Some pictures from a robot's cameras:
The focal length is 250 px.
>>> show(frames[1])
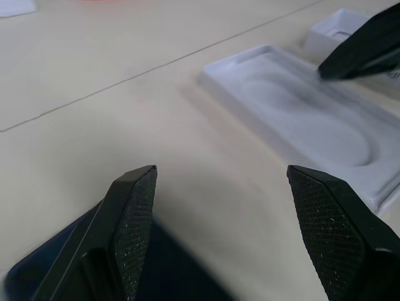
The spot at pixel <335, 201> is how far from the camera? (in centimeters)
6.9
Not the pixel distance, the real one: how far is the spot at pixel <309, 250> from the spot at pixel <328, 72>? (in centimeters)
12.2
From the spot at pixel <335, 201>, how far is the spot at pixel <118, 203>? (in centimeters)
6.0
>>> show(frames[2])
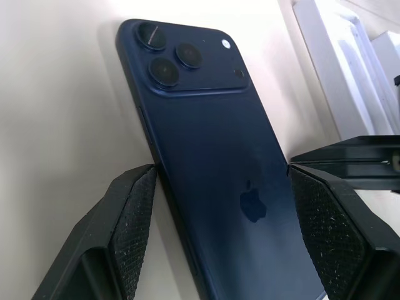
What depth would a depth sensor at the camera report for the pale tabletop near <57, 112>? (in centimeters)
9.5
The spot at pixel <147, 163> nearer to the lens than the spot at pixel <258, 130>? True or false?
true
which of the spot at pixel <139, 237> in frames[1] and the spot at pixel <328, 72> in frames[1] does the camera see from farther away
spot at pixel <328, 72> in frames[1]
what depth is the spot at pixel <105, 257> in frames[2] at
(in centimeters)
5.8
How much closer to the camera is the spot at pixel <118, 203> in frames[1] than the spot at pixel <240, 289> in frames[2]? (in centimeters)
3.0
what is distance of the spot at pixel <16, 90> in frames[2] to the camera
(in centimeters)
9.0
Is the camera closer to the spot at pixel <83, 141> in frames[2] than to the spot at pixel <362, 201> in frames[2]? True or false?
false
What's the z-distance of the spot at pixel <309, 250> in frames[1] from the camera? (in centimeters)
8.4
